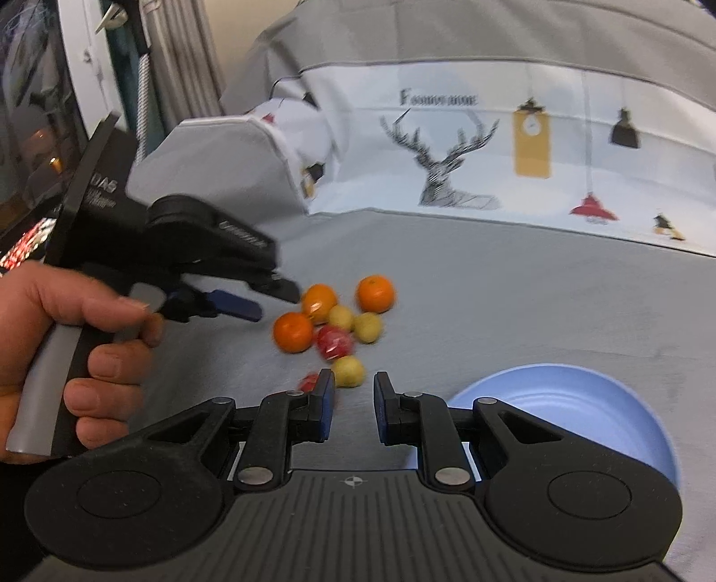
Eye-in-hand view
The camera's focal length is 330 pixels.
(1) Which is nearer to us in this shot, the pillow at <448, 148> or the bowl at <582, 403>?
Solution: the bowl
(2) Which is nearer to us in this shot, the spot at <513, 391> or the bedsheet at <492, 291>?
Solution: the spot at <513, 391>
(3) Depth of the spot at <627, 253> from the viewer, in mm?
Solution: 324 mm
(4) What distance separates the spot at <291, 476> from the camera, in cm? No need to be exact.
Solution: 6 cm
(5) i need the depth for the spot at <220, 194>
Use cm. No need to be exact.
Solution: 36 cm
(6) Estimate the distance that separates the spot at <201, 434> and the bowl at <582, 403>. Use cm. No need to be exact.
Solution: 25 cm
